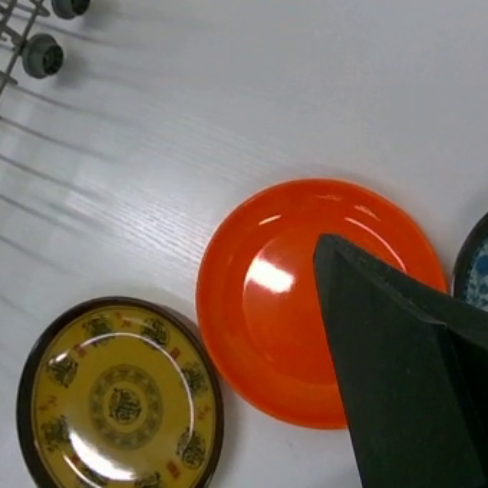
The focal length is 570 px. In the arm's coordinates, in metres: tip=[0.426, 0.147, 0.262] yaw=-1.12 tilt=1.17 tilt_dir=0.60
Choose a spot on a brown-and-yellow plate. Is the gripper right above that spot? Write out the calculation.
Brown-and-yellow plate: pixel (121, 425)
Spot straight below the gripper: (287, 299)
Gap right in the image ≈ -0.117 m
Gap up in the image ≈ -0.082 m
Image right, in the arm's axes = (cos(yaw), sin(yaw)) = (cos(-1.12), sin(-1.12)) = (0.436, -0.900)
Image up, in the arm's axes = (-sin(yaw), cos(yaw)) = (0.900, 0.436)
Move = gap right * image right + gap up * image up = -0.117 * (0.436, -0.900) + (-0.082) * (0.900, 0.436) = (-0.125, 0.070) m
Target = tip + move = (0.426, 0.147) + (-0.125, 0.070) = (0.301, 0.217) m
Length of the move = sqrt((-0.125)^2 + 0.070^2) = 0.143 m
Lined up (within 0.02 m)? 0.143 >= 0.02, so no
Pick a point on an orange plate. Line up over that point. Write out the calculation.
Orange plate: pixel (261, 325)
Spot straight below the gripper: (287, 299)
Gap right in the image ≈ -0.017 m
Gap up in the image ≈ -0.016 m
Image right, in the arm's axes = (cos(yaw), sin(yaw)) = (cos(-1.12), sin(-1.12)) = (0.436, -0.900)
Image up, in the arm's axes = (-sin(yaw), cos(yaw)) = (0.900, 0.436)
Move = gap right * image right + gap up * image up = -0.017 * (0.436, -0.900) + (-0.016) * (0.900, 0.436) = (-0.022, 0.008) m
Target = tip + move = (0.426, 0.147) + (-0.022, 0.008) = (0.404, 0.155) m
Length of the move = sqrt((-0.022)^2 + 0.008^2) = 0.023 m
Lined up before the move (within 0.02 m)? 0.023 >= 0.02, so no
